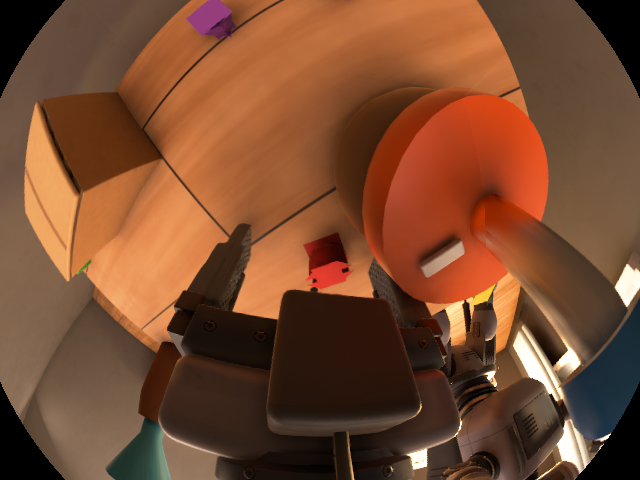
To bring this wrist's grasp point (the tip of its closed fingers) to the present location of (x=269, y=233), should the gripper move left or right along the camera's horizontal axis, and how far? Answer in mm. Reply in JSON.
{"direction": "left", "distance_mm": 35}

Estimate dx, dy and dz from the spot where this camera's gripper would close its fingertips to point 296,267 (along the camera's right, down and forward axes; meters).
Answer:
(-0.016, 0.016, 0.023)

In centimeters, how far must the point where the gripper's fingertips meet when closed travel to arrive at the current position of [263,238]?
4.2

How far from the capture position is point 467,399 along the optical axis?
1.332 feet

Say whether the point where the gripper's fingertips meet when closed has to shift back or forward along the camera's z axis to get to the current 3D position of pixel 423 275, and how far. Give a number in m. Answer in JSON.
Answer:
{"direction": "back", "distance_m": 0.075}

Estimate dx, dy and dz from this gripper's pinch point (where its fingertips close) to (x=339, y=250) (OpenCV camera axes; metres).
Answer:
(0.019, 0.000, -0.002)

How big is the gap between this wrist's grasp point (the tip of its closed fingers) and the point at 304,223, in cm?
2.2

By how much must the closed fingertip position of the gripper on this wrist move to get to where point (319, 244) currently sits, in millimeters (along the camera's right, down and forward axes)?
(4, -4, 9)

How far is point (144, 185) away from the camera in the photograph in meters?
0.136

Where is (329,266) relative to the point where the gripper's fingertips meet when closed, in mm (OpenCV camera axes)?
(11, 10, -14)

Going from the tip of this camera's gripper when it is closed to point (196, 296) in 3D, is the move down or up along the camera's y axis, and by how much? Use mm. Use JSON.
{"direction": "down", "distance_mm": 17}

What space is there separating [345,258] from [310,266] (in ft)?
0.087

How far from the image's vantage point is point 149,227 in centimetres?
15.6

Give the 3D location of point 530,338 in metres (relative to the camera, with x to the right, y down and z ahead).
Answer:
(1.986, 0.929, 1.110)

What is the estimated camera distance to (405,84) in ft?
0.352

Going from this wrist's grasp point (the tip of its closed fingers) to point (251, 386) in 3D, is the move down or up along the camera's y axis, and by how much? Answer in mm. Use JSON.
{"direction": "down", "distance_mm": 32}

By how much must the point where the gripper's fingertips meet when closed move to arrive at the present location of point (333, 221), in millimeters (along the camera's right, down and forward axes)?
(15, -22, 2)

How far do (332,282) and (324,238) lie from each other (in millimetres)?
36

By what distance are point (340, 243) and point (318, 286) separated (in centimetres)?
3.8

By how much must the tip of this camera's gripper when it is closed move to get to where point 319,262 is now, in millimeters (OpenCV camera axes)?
(4, 8, -9)
